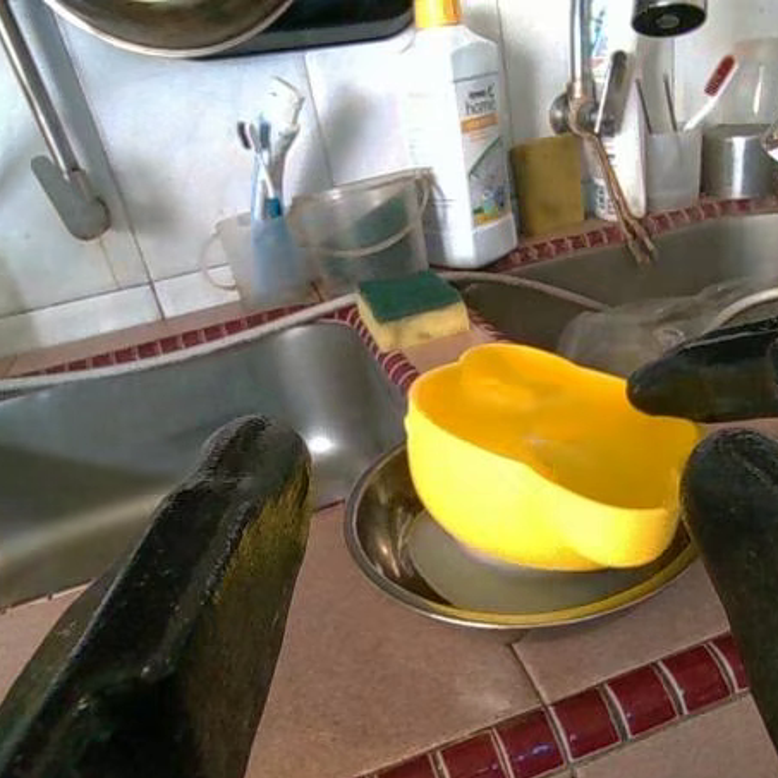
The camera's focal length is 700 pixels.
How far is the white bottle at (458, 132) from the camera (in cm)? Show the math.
Real span ≈ 8.5 cm
Edges: (406, 137), (502, 129)
Apparent span = √((502 - 406)² + (137 - 129)²) = 96 px
Distance = focal length · real span / apparent span = 700 · 8.5 / 96 = 62.0 cm
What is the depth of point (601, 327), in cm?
63.1
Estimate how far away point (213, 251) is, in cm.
65.6
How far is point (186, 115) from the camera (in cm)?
60.3
